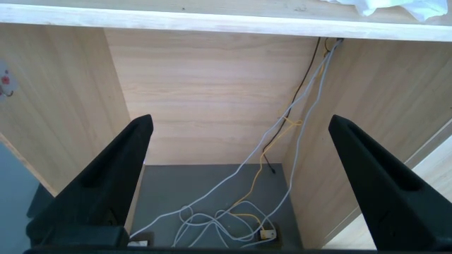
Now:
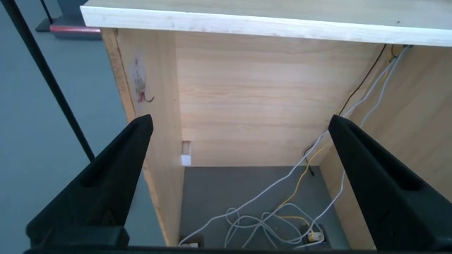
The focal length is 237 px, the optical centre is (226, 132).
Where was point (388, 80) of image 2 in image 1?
[326, 75]
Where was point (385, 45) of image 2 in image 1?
[319, 39]
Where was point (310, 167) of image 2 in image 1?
[270, 165]
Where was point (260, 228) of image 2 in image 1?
[212, 225]
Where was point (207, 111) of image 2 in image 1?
[154, 109]
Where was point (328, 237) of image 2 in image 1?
[281, 234]
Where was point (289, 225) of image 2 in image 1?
[242, 223]
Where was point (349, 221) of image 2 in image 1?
[302, 219]
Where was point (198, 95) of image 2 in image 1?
[141, 93]
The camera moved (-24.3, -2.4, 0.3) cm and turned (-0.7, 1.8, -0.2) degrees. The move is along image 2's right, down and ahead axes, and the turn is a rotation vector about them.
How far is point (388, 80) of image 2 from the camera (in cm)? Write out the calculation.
In image 1: (326, 75)
Lens distortion: small
Corrected for the turn = (326, 75) rotated by (0.7, -1.8, 0.2) degrees = (318, 73)
Disparity in x = 318 - 388 = -70 px
Pixels from centre = 318 - 226 = 92 px
Depth = (focal length · move right - pixels from centre · move ahead) / disparity = (237 · (-24.3) - 92 · 0.3) / (-70) = (-5759.1 - 27.6) / (-70) = -5786.7 / (-70) = 82.7 cm
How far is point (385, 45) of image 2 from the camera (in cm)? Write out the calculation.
In image 1: (319, 39)
Lens distortion: small
Corrected for the turn = (319, 39) rotated by (0.7, -1.8, 0.2) degrees = (311, 37)
Disparity in x = 311 - 385 = -74 px
Pixels from centre = 311 - 226 = 85 px
Depth = (focal length · move right - pixels from centre · move ahead) / disparity = (237 · (-24.3) - 85 · 0.3) / (-74) = (-5759.1 - 25.5) / (-74) = -5784.6 / (-74) = 78.2 cm
